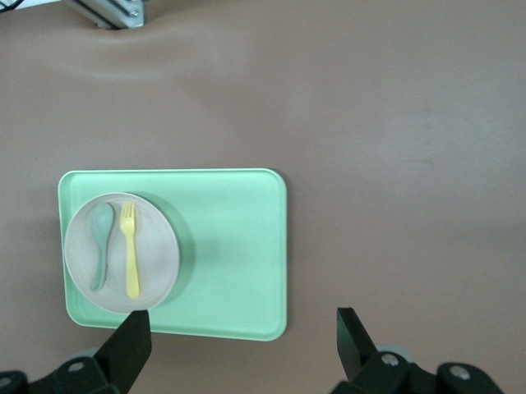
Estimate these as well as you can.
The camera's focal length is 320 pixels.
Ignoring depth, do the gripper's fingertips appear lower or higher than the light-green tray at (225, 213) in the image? Lower.
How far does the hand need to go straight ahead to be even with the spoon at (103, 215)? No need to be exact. 0.33 m.
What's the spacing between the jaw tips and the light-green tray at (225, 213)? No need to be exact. 0.33 m.
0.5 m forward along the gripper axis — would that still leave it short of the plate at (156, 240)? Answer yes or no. No.
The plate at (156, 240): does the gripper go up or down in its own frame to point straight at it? Down.
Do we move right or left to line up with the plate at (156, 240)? Left.
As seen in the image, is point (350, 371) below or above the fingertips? Below.
